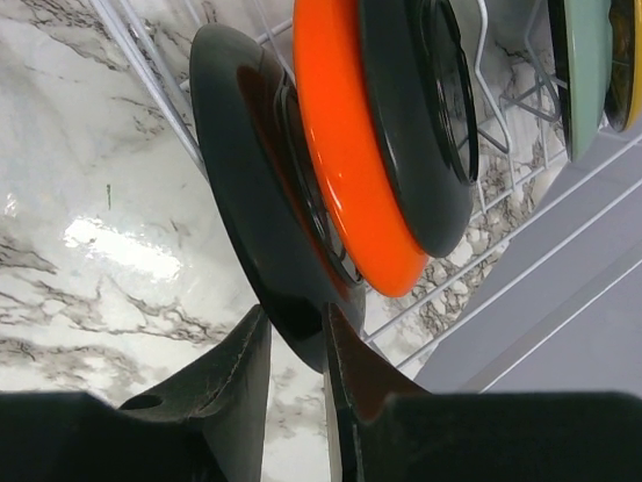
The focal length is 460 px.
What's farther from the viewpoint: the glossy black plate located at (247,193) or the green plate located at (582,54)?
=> the green plate
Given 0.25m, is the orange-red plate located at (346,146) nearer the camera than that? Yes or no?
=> yes
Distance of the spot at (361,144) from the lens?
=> 0.153m
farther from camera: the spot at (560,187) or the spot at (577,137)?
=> the spot at (560,187)
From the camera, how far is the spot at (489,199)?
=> 0.356m
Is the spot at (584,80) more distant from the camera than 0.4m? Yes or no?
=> no
